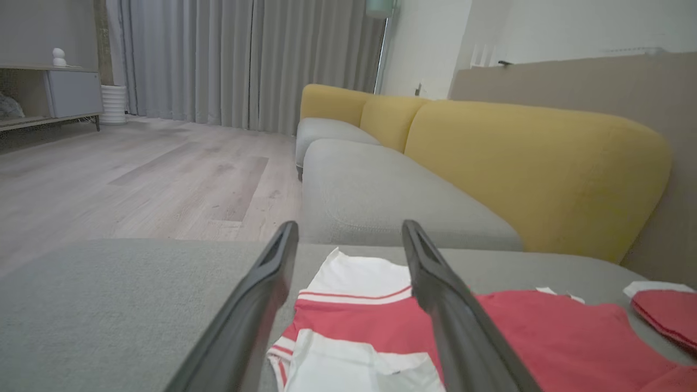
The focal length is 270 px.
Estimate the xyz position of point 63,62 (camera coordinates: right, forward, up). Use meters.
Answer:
(-2.188, 1.911, 1.112)

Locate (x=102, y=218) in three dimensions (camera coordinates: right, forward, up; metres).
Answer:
(-0.973, 1.021, -0.044)

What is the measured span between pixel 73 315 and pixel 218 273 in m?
0.132

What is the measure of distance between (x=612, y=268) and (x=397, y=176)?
59.1cm

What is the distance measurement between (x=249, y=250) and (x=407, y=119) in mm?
1496

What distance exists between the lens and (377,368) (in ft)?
0.673

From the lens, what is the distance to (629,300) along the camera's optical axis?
392mm

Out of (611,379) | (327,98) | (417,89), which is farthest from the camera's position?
(327,98)

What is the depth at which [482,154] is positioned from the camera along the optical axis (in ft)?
3.167

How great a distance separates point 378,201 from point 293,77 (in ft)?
10.075

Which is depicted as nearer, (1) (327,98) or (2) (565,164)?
(2) (565,164)

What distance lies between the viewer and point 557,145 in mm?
690

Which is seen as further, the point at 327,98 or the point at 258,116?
the point at 258,116

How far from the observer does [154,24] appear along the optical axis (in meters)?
2.756

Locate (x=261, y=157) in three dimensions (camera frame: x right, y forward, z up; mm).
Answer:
(-718, 2214, 412)

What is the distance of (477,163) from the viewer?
38.62 inches

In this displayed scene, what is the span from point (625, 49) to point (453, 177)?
80.1cm

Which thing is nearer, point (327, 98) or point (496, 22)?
point (496, 22)

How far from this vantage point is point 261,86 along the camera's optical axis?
10.490ft

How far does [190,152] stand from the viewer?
2032 millimetres

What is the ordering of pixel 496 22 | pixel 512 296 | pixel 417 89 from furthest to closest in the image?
1. pixel 417 89
2. pixel 496 22
3. pixel 512 296

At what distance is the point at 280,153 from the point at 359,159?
159.0cm

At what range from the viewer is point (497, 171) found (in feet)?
2.888
